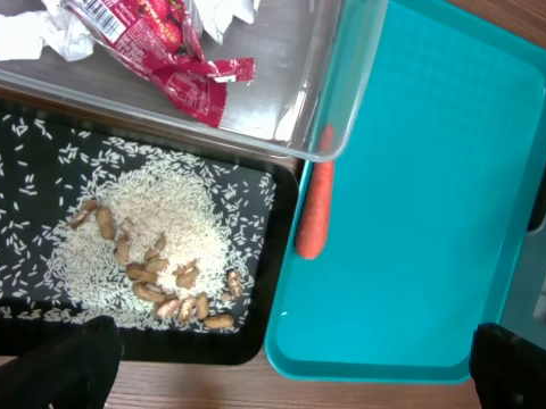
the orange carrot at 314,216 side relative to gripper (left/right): right
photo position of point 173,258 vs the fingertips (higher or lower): higher
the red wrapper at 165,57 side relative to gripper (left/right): left
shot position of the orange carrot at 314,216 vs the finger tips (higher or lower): higher
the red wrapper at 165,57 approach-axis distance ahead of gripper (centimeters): 22.7
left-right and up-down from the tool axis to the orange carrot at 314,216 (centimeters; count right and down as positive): (1.7, 9.2)
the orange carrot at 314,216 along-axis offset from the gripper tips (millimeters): 240
